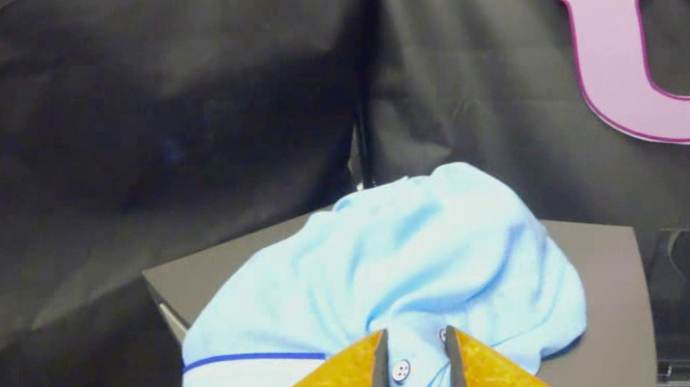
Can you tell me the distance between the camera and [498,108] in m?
0.410

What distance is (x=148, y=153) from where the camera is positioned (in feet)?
1.034

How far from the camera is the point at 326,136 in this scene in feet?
1.527

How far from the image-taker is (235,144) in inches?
14.90

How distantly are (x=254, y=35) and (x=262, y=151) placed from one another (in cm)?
15.8

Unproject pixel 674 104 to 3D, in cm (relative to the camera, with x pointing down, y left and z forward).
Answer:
(-13.4, -38.2, 25.0)

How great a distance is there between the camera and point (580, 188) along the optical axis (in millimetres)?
368

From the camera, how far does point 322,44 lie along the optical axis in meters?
0.387

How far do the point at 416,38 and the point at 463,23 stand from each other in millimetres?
72

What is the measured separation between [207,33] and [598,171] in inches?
19.84

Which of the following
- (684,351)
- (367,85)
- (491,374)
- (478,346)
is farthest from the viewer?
(367,85)

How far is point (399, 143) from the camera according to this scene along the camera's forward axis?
500 mm

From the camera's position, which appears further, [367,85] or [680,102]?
[367,85]

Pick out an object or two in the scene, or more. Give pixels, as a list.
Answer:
- light blue shirt (390, 273)

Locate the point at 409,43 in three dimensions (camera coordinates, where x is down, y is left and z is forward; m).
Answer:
(-0.242, -0.079, 0.426)

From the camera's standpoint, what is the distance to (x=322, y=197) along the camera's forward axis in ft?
1.585

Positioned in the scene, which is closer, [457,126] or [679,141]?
[679,141]

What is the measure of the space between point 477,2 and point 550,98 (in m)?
0.188
